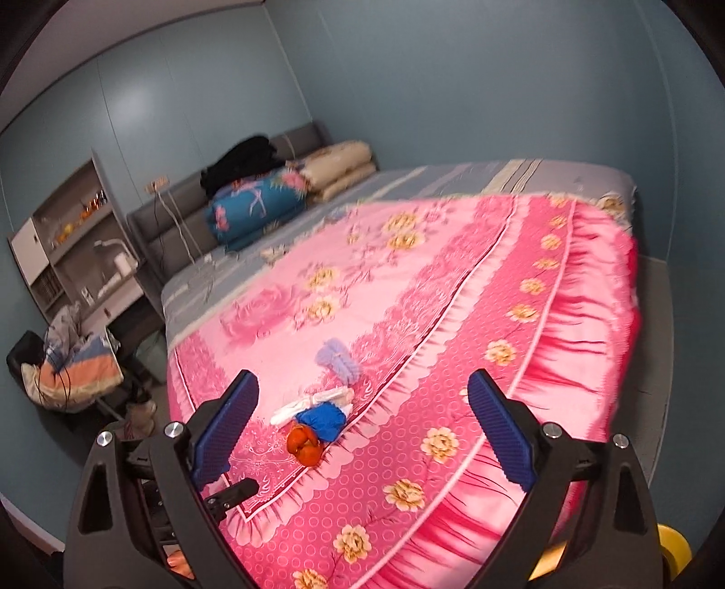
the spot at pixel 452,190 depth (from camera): 1.140 m.
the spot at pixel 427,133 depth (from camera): 1.578 m.
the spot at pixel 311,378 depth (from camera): 0.515 m.
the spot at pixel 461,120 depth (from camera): 1.347 m.
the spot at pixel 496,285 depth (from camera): 0.517 m.
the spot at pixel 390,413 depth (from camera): 0.393 m.
